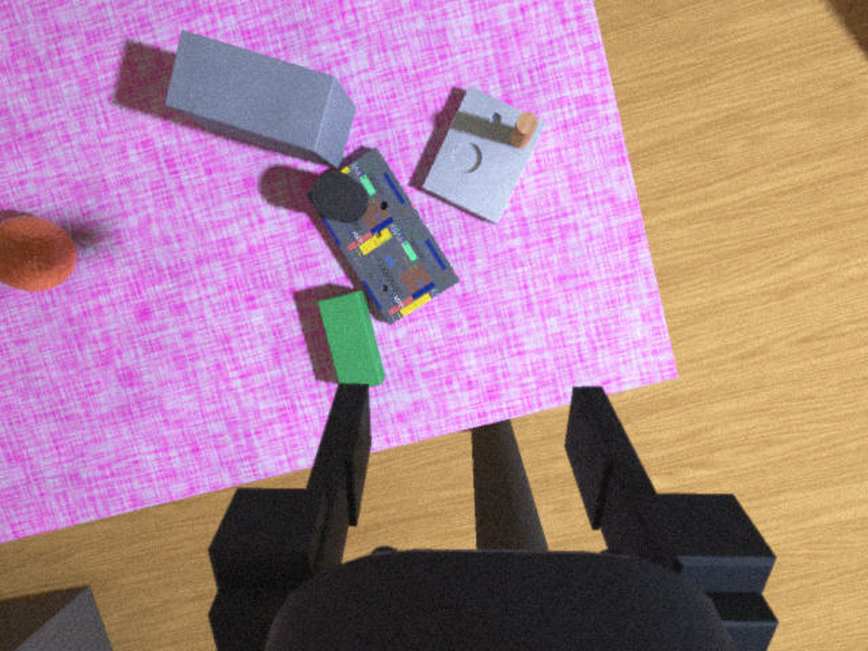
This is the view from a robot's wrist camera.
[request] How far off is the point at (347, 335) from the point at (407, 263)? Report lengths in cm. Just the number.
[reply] 7.0
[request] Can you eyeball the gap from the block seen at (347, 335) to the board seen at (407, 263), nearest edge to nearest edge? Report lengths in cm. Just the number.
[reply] 0.4
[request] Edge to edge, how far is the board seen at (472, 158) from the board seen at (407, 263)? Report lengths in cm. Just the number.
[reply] 1.3
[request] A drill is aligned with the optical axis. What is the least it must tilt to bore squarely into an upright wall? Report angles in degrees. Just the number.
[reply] 83
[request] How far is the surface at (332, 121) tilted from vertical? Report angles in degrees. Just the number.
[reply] 0
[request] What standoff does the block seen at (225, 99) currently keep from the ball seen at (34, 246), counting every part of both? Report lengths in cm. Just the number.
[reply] 13.4
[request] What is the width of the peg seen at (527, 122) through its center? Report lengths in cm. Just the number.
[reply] 1.4
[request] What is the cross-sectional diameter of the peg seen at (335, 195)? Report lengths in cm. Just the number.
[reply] 3.2
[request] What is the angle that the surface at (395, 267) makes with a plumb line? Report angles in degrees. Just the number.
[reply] 90
